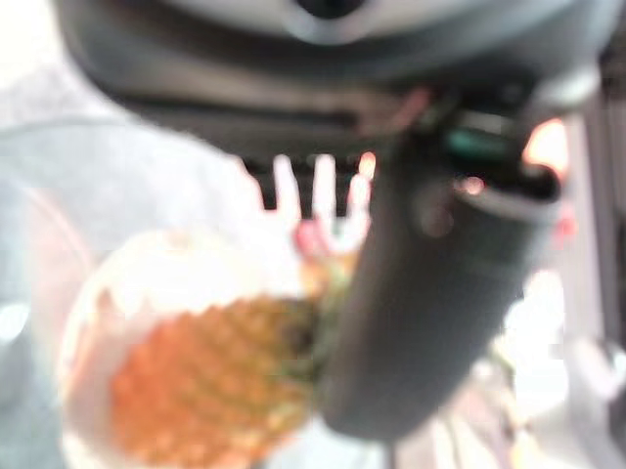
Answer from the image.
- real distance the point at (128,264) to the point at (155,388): 75 mm
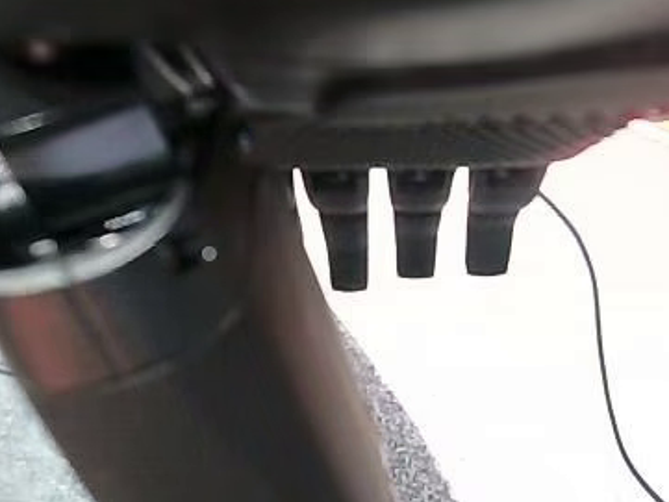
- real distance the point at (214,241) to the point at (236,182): 8 mm
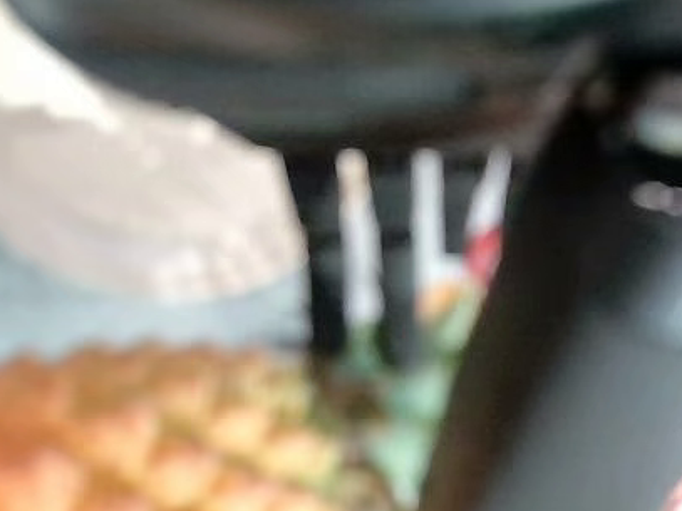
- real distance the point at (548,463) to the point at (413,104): 51 mm
